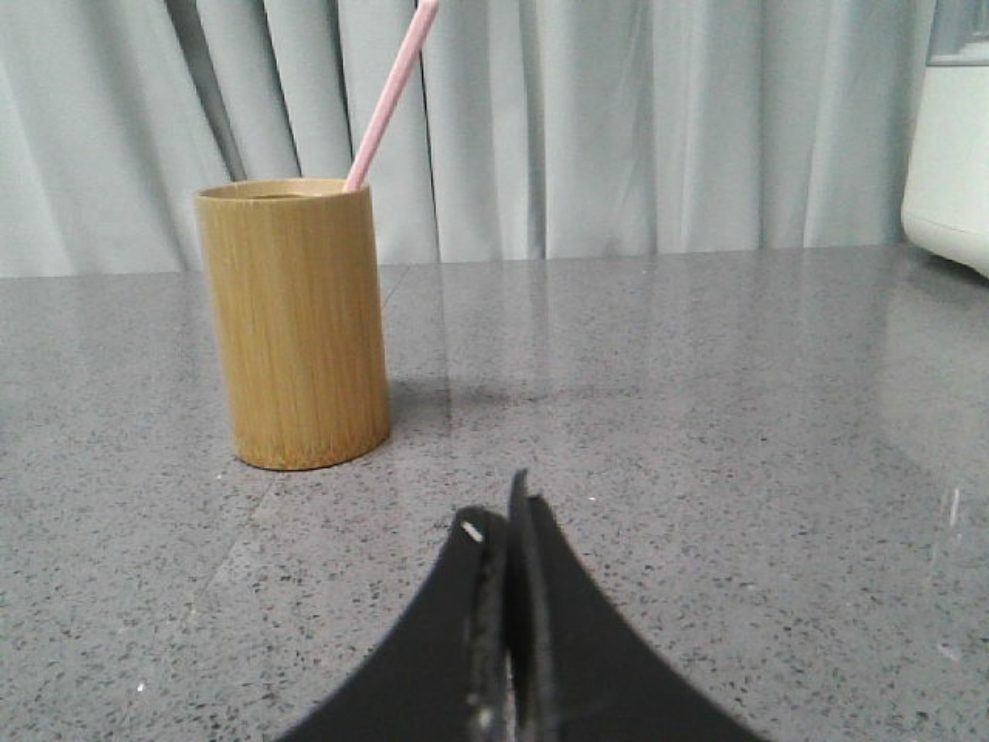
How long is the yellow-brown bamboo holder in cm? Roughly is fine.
15 centimeters
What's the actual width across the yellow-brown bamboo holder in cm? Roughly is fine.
8 centimeters
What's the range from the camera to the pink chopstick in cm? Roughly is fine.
34 centimeters
